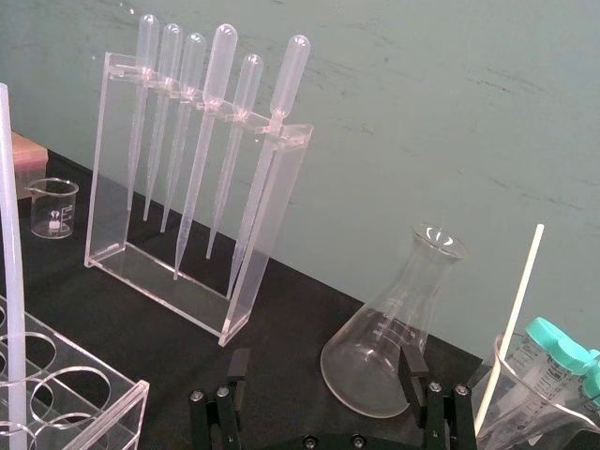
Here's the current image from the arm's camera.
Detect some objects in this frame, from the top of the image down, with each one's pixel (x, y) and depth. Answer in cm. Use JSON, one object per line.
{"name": "plastic transfer pipette", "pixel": [148, 31], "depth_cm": 26.4}
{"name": "plastic transfer pipette", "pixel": [225, 39], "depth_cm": 23.2}
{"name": "plastic transfer pipette", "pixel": [172, 39], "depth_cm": 25.7}
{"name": "plastic transfer pipette", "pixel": [195, 46], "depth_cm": 24.7}
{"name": "plastic transfer pipette", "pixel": [298, 49], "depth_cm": 22.9}
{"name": "plastic transfer pipette", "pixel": [251, 69], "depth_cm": 23.5}
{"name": "pink box", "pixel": [30, 158], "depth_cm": 38.4}
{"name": "small glass beaker", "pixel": [53, 200], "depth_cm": 33.9}
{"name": "clear acrylic pipette rack", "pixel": [108, 247], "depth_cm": 35.4}
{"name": "glass erlenmeyer flask", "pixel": [359, 363], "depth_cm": 29.2}
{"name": "small glass beaker", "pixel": [553, 427], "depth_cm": 24.1}

